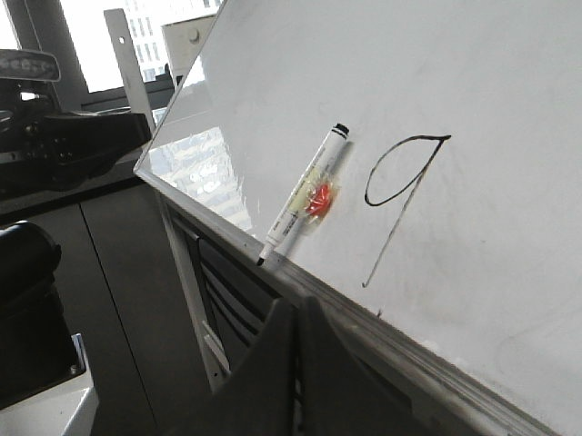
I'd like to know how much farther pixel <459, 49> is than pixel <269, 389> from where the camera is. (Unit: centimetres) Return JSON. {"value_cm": 26.8}
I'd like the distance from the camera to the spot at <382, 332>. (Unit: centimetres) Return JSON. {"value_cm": 27.7}
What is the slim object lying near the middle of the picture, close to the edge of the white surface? It is a white marker pen with black ends.
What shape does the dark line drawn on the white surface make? A loop with a straight tail
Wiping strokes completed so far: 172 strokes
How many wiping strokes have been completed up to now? 172 strokes
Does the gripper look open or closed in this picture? Hard to tell
